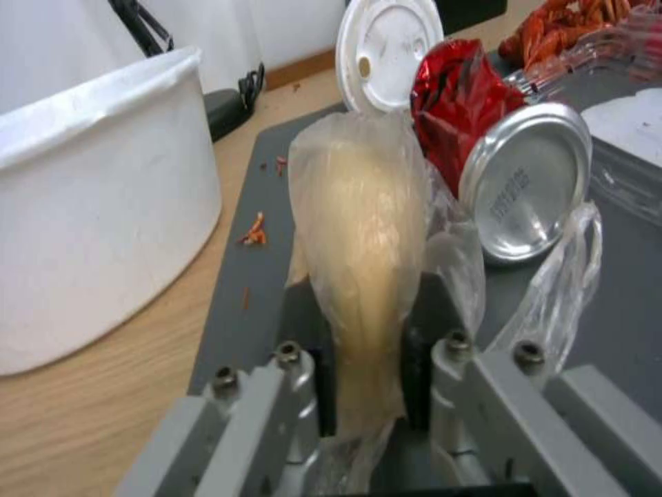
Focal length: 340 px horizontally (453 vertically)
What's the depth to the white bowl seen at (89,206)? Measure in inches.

about 6.7 in

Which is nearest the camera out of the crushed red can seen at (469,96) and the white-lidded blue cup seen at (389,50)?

the crushed red can

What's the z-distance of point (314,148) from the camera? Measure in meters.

about 0.121 m

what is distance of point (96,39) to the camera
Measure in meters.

about 0.545 m

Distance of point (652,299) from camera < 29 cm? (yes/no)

yes

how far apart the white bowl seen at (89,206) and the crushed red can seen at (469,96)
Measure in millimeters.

about 202 mm

